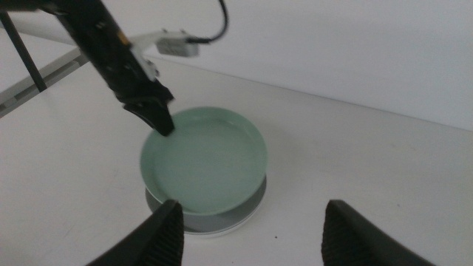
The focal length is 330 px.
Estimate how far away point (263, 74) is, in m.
0.73
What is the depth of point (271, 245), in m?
0.46
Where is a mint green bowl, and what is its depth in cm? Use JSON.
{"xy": [204, 162], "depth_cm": 52.5}
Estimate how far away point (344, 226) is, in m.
0.10
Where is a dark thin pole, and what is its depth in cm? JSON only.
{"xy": [5, 19], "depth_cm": 66.4}
